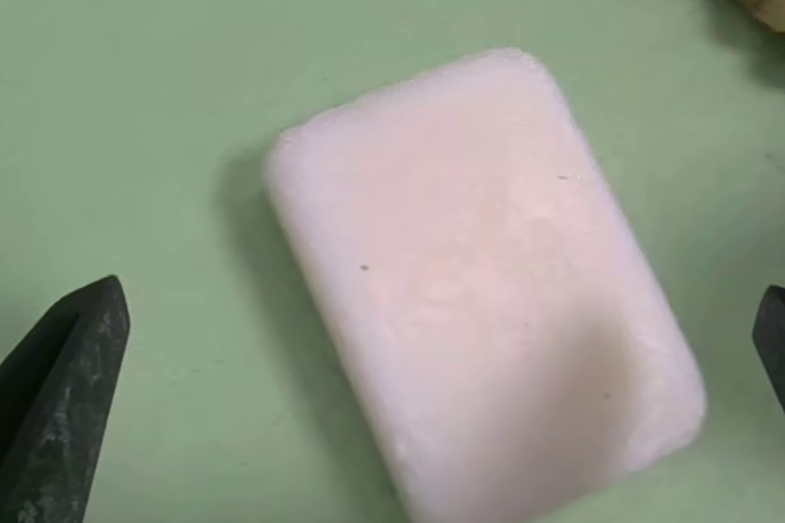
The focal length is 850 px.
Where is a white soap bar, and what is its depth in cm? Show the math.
Position in the image: (517, 360)
Endpoints: (395, 85), (578, 497)
Apparent size = sqrt((578 - 395)^2 + (497 - 85)^2) = 451 px
True size: about 8.3 cm
Depth = focal length * true size / apparent size = 850 * 8.3 / 451 = 15.6 cm
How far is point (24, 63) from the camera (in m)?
0.186
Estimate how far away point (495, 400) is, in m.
0.151
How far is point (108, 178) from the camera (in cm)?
18.2
